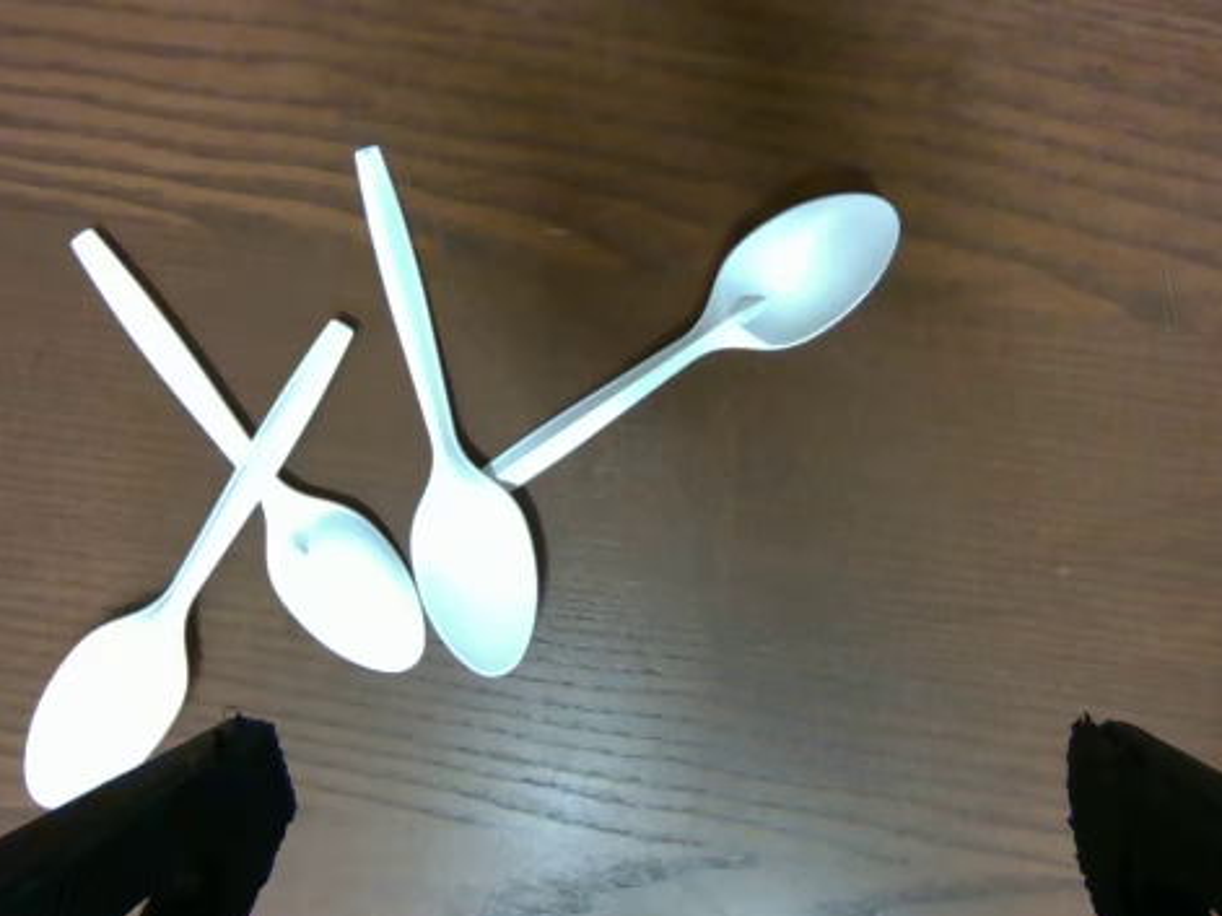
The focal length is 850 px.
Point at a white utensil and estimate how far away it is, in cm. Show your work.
Location: (110, 701)
Edges: (42, 805), (347, 347)
Apparent size = √((347 - 42)² + (805 - 347)²) = 550 px
True size ≈ 16.9 cm
Depth = focal length · true size / apparent size = 850 · 16.9 / 550 = 26.1 cm
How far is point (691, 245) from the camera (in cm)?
26.6
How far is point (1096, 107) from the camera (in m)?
0.268
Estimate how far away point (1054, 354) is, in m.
0.268
